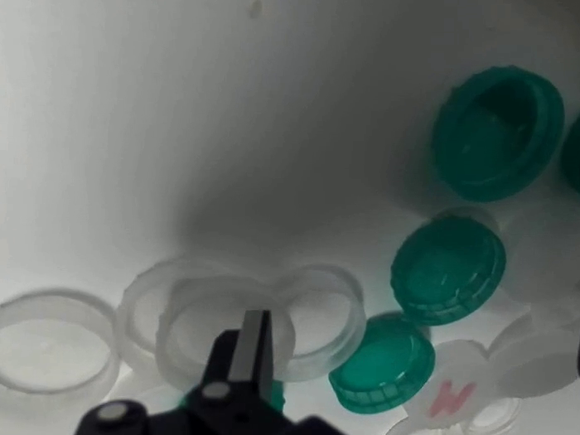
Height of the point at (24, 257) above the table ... 0.0 cm
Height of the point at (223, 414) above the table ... 7.0 cm
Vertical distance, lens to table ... 14.4 cm
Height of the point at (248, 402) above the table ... 6.8 cm
